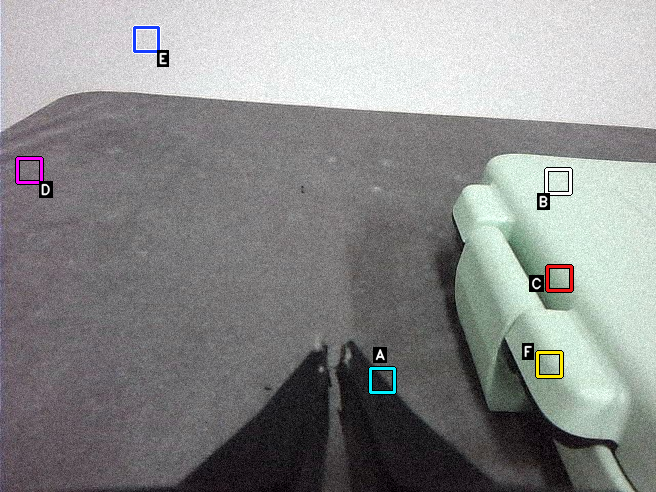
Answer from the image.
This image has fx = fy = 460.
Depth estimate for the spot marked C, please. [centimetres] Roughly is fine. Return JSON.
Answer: {"answer_cm": 22}
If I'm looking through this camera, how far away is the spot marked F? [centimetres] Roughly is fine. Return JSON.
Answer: {"answer_cm": 18}
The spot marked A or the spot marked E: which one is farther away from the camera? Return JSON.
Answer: {"answer": "spot marked E"}
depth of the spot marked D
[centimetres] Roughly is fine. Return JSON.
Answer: {"answer_cm": 45}
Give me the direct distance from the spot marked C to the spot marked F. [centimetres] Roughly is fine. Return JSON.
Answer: {"answer_cm": 5}
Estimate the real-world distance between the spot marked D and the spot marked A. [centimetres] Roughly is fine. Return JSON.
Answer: {"answer_cm": 47}
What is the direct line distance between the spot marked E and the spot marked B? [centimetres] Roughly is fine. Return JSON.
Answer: {"answer_cm": 57}
